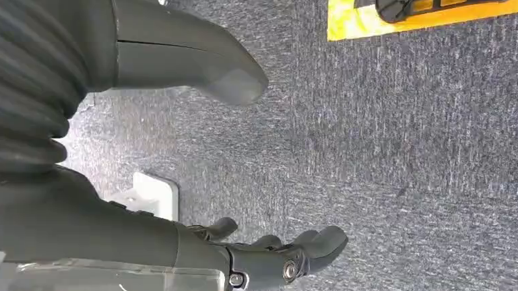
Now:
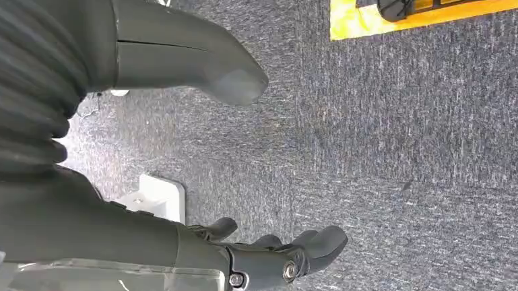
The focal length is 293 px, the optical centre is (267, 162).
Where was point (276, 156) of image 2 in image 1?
[270, 158]
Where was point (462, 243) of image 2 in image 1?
[456, 253]
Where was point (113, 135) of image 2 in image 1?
[108, 131]
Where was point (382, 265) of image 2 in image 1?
[374, 272]
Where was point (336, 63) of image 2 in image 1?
[332, 64]
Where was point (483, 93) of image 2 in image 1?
[482, 100]
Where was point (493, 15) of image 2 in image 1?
[494, 19]
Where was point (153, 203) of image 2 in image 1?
[146, 201]
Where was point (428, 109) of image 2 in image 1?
[425, 114]
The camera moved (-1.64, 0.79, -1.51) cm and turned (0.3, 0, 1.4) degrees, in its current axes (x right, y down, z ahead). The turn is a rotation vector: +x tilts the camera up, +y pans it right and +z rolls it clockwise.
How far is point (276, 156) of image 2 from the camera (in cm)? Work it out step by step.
In image 1: (270, 158)
Lens distortion: small
Without the rotation = (270, 158) rotated by (-0.3, 0, -1.4) degrees = (270, 159)
Shift in x = 270 - 276 = -6 px, too small to triangulate
Depth by eye ≈ 75.5 cm
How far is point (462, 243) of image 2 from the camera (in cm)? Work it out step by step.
In image 1: (456, 253)
Lens distortion: small
Without the rotation = (456, 253) rotated by (-0.3, 0, -1.4) degrees = (458, 250)
Shift in y = 250 - 243 = 7 px, too small to triangulate
Depth by eye ≈ 54.1 cm
